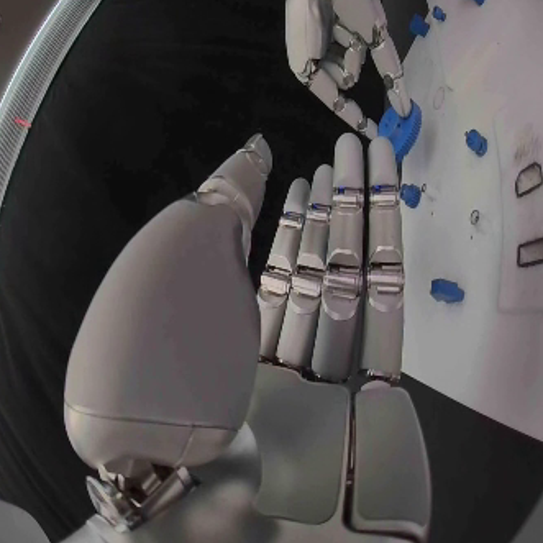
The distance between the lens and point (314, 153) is 600 millimetres.
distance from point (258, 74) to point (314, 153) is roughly 263 millimetres
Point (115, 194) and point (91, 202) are 106 millimetres apart.
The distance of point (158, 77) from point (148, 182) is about 331 millimetres.
